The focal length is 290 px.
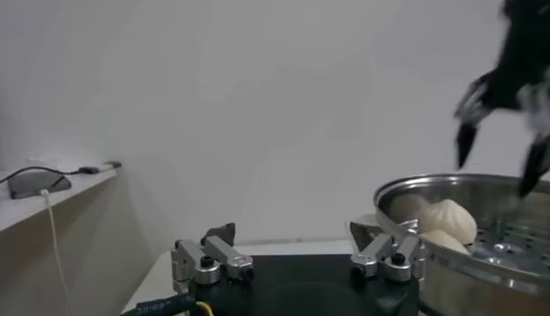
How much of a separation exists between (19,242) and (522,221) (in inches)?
40.30

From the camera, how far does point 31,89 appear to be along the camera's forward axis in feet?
2.060

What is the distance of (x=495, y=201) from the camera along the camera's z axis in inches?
17.01

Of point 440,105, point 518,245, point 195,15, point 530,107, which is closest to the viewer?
point 530,107

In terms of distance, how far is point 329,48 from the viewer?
623 mm

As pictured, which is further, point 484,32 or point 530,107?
point 484,32

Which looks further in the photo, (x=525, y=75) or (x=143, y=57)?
(x=143, y=57)

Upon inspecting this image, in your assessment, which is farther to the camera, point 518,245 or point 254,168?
point 254,168

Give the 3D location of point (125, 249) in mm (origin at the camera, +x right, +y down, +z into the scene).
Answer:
(-369, 225, 709)

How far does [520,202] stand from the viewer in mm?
416

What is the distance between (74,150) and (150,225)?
24.2 centimetres

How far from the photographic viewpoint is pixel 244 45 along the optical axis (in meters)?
0.618

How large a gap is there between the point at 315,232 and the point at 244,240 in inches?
6.97

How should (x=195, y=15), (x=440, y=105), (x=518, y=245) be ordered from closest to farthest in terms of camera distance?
1. (x=518, y=245)
2. (x=195, y=15)
3. (x=440, y=105)

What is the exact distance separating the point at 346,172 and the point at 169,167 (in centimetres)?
41.5

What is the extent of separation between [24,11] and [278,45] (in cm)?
52.6

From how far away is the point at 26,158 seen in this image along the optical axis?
0.658 m

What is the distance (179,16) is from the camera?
603 millimetres

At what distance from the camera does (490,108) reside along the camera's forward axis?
0.327 m

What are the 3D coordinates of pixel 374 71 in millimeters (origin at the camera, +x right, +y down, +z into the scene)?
(220, -192, 635)

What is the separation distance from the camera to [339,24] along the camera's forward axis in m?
0.613

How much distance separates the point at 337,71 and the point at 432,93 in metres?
0.224

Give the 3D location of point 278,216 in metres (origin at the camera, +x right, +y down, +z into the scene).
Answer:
(0.007, 0.143, 0.701)
